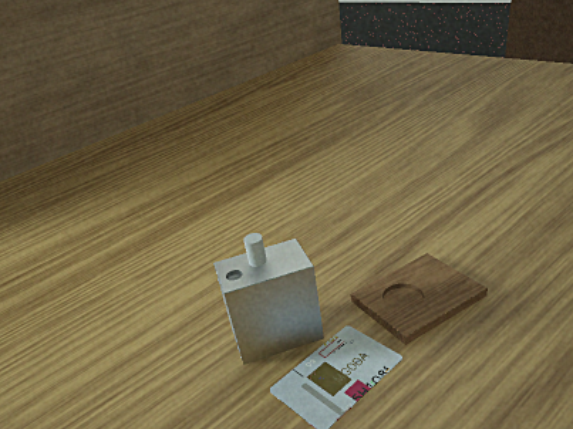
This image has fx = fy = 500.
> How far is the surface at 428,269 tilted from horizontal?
0 degrees.
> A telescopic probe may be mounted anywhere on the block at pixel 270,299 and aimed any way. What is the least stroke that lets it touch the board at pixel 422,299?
3.7 centimeters.
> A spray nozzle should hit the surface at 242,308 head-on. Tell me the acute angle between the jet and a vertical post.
90 degrees.
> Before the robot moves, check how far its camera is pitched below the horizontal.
30 degrees.
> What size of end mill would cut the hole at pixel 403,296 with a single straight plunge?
3.3 centimeters.
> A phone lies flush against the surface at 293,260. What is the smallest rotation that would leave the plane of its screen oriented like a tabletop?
0 degrees.
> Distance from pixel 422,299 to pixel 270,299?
13.3 centimeters.
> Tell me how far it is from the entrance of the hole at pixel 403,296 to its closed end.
0.5 centimeters.
